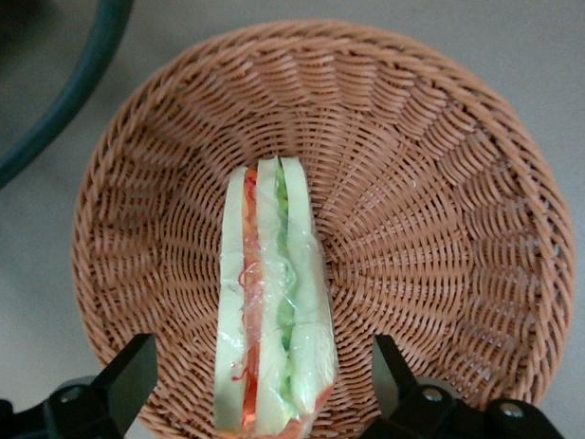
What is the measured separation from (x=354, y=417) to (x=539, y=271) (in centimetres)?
15.8

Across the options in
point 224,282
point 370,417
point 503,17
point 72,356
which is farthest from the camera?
point 72,356

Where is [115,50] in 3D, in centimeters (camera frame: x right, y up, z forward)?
(-13.0, 12.3, 26.9)

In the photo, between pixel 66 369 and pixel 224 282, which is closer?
pixel 224 282

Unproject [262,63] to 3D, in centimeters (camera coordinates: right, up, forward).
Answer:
(-1.7, 8.8, 20.7)

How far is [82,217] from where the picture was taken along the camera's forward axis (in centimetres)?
23.0

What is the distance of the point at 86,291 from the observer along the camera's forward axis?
0.781ft

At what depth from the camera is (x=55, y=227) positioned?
0.30 meters

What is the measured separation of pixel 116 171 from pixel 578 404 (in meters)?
0.34

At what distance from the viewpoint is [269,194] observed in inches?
8.15

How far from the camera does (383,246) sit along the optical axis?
23.9cm

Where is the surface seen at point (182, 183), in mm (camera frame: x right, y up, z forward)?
(-78, 26, 263)

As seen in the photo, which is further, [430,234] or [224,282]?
[430,234]

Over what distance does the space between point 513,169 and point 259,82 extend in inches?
5.81

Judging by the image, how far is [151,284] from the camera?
27.1 centimetres

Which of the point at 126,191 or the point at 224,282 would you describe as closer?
the point at 224,282

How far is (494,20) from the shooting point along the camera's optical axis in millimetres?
223

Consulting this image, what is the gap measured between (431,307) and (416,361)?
0.04m

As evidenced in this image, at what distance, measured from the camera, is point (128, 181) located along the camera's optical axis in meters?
0.24

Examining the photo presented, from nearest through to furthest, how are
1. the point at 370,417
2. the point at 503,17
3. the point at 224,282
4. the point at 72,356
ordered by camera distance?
the point at 224,282, the point at 503,17, the point at 370,417, the point at 72,356

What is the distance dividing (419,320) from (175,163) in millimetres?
197

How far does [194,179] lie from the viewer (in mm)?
259

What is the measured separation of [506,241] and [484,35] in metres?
0.13
